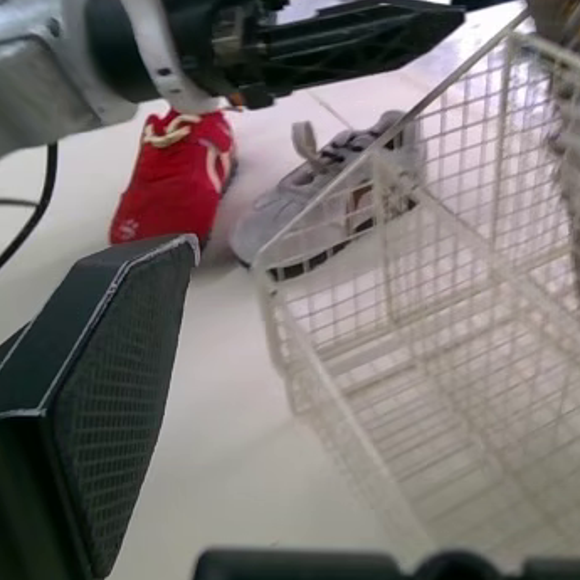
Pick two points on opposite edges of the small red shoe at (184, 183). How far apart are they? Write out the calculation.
Physical size: about 6.5 cm
Opposite edges: (134, 166), (220, 196)
Size in the image = sqrt((220 - 134)^2 + (196 - 166)^2) = 91 px
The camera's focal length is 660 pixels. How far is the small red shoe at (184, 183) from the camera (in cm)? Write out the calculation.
Depth = focal length * physical size / size in the image = 660 * 6.5 / 91 = 47.1 cm
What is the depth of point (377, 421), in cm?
34.1
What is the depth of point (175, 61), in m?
0.244
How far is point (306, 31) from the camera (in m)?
0.238
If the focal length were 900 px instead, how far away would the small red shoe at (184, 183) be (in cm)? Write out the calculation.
Depth = focal length * physical size / size in the image = 900 * 6.5 / 91 = 64.3 cm
